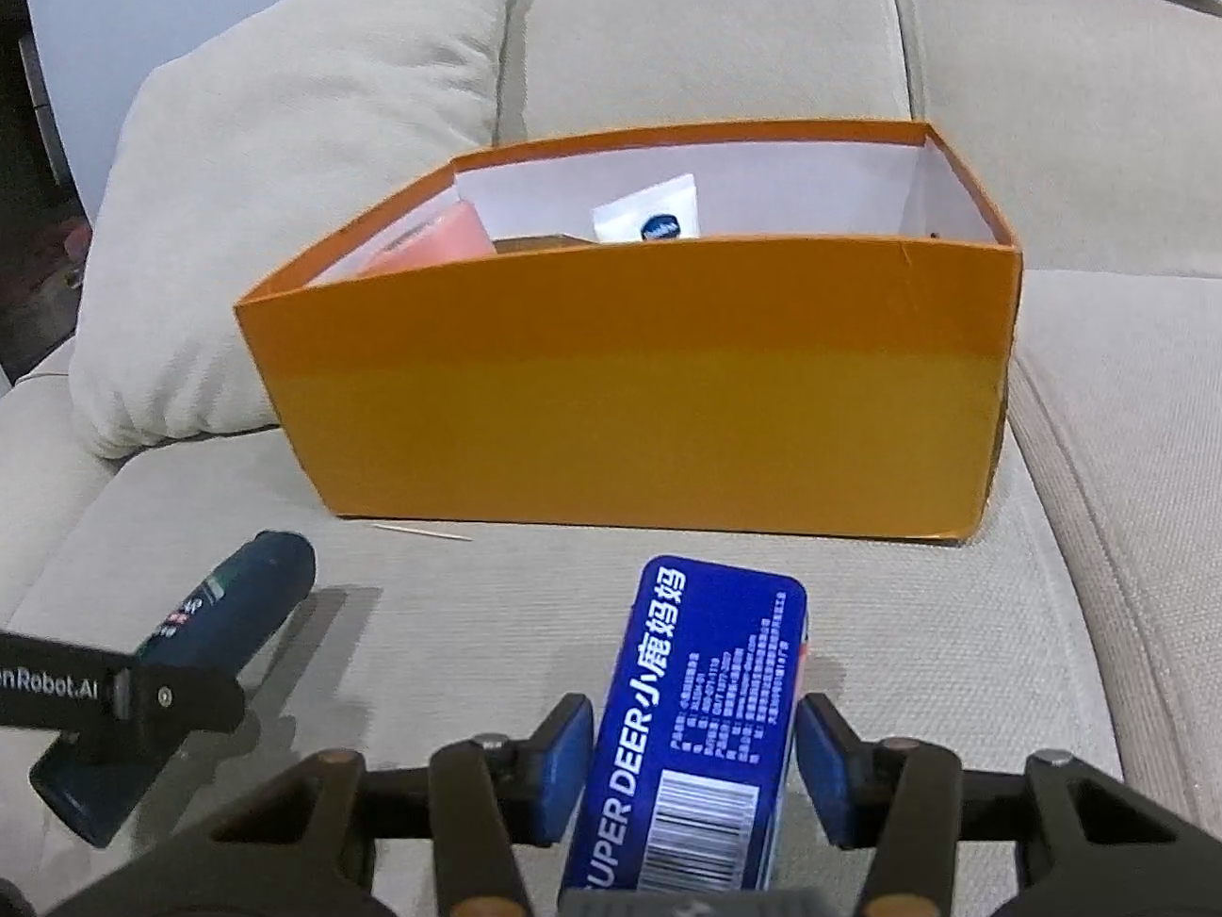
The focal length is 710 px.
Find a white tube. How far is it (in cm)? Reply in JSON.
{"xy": [647, 210], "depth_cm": 23.9}
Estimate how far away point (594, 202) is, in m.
0.368
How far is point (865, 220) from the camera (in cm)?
35.5
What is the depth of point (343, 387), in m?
0.233
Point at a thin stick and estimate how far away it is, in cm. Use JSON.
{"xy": [421, 531], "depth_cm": 27.9}
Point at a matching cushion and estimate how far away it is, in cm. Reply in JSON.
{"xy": [284, 191], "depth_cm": 34.8}
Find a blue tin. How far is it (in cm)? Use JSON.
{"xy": [708, 691], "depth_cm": 12.9}
